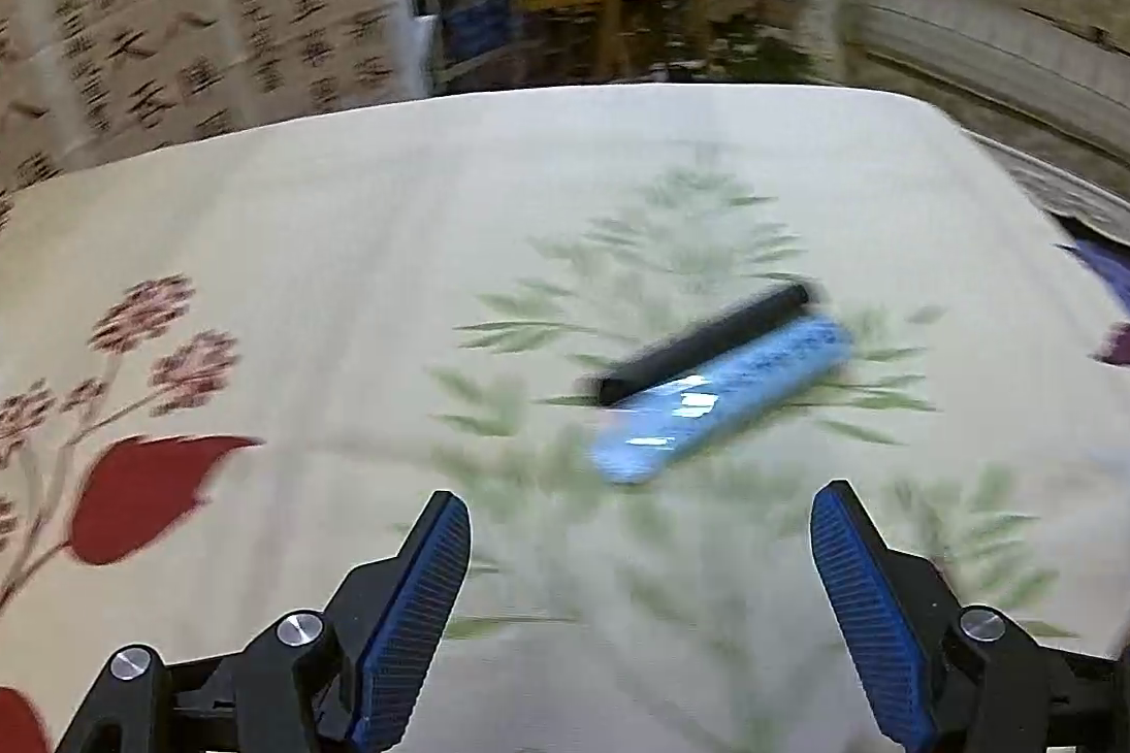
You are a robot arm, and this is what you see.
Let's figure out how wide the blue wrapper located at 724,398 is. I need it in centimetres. 2.0 centimetres
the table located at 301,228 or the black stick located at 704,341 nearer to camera The black stick
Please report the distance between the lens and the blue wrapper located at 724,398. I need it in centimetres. 18.7 centimetres
